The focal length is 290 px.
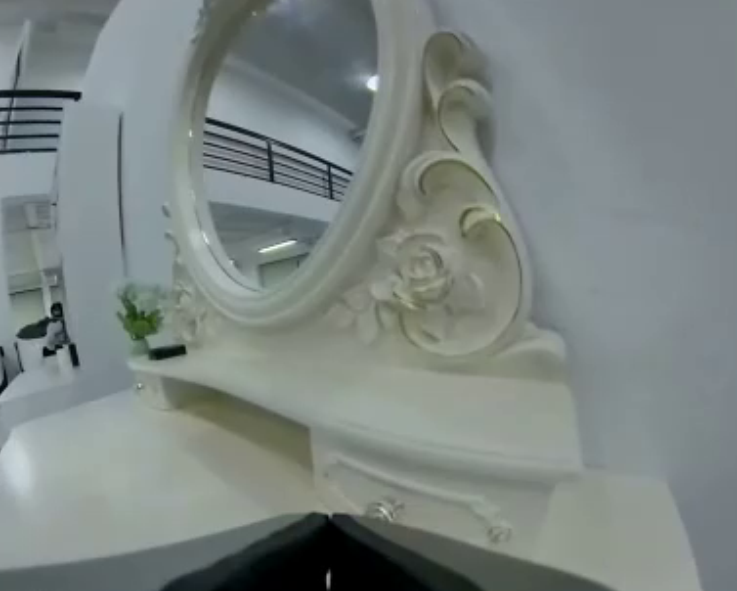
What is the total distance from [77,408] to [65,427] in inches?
6.12

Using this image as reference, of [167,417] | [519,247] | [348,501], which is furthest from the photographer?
[167,417]

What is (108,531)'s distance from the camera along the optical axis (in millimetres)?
160

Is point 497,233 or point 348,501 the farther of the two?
point 497,233

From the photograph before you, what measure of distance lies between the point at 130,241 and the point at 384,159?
125.7 cm

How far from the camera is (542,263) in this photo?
29.1 cm

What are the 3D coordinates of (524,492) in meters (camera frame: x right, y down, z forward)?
(0.099, 0.113, 0.145)

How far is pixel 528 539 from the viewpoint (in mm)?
145

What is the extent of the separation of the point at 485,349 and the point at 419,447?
14.4 centimetres

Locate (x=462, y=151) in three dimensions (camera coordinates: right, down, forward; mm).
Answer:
(91, -140, 281)

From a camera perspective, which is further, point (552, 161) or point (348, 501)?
point (552, 161)

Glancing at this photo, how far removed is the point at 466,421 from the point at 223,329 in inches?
18.74

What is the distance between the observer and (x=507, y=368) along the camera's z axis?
0.897 feet

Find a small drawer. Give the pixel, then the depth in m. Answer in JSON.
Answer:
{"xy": [431, 490], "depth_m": 0.170}

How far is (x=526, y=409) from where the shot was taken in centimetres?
19.9

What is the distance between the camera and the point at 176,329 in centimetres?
60.5

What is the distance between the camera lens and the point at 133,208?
1.00m

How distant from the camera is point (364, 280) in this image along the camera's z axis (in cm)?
34.9
